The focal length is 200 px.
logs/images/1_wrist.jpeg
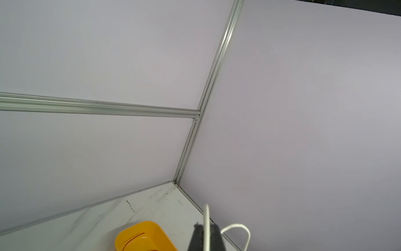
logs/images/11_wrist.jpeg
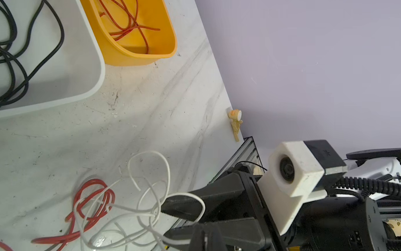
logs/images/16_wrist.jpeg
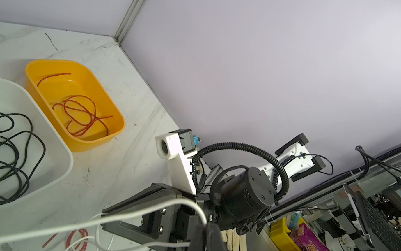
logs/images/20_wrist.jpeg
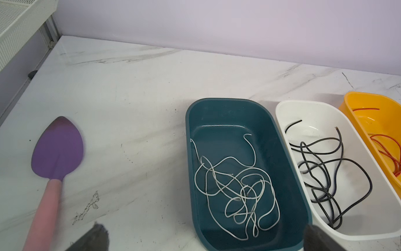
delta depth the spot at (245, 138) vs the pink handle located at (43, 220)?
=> 147 mm.
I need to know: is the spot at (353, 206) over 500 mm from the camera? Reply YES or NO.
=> NO.
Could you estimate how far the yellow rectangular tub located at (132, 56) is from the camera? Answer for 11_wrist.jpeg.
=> 300 mm.
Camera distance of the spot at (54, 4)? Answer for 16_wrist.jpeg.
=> 647 mm.
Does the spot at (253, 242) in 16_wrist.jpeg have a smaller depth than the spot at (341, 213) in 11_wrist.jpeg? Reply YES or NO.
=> NO.
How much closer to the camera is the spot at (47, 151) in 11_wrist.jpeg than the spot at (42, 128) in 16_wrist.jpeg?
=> 198 mm.
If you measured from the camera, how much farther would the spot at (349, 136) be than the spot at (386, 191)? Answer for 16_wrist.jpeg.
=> 155 mm.
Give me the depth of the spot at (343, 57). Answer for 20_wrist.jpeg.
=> 635 mm.
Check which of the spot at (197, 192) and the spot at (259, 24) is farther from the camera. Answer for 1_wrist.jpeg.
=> The spot at (197, 192).
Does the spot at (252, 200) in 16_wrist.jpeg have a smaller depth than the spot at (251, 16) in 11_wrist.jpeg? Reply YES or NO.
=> YES.
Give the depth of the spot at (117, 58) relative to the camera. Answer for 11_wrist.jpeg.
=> 307 mm.
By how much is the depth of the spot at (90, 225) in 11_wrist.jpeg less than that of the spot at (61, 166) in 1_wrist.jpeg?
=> 393 mm.
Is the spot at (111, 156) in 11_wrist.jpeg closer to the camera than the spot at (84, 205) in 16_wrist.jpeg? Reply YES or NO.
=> YES.
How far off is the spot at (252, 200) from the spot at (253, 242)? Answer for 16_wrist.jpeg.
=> 605 mm.
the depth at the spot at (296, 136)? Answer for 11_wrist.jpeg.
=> 658 mm.
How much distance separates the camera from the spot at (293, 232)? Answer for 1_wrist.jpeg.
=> 747 mm.
